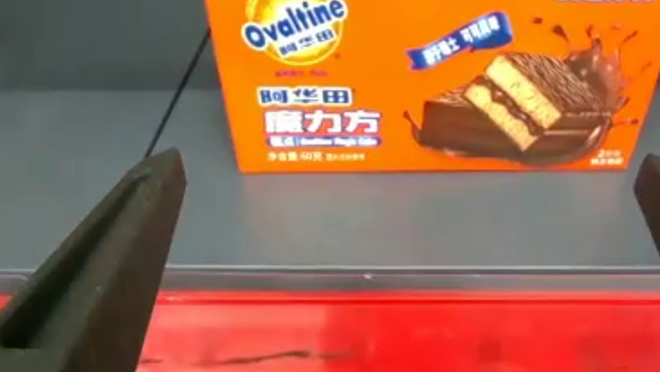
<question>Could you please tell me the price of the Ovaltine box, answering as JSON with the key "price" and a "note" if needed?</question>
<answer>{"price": null, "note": "The price can't be told from this photo."}</answer>
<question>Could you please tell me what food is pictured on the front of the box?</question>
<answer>Chocolate-coated layered wafer or cake pieces</answer>
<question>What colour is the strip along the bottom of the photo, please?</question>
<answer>Bright red</answer>
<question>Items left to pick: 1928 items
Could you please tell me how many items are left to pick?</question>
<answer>1928 items</answer>
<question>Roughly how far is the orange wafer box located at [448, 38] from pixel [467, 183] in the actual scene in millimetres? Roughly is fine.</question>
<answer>Approx. 69 mm.</answer>
